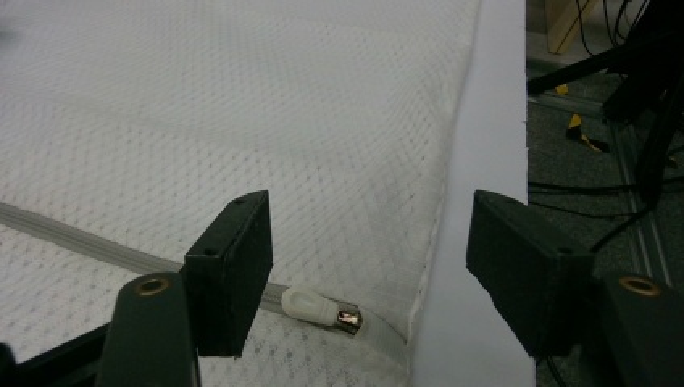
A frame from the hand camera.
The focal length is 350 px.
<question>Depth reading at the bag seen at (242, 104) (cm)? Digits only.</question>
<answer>22</answer>
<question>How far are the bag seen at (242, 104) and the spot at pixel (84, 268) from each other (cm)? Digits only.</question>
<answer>12</answer>
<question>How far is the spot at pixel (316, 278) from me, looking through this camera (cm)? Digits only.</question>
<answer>15</answer>
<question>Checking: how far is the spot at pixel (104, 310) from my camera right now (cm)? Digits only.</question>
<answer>14</answer>
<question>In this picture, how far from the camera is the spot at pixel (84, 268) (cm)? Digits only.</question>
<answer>15</answer>
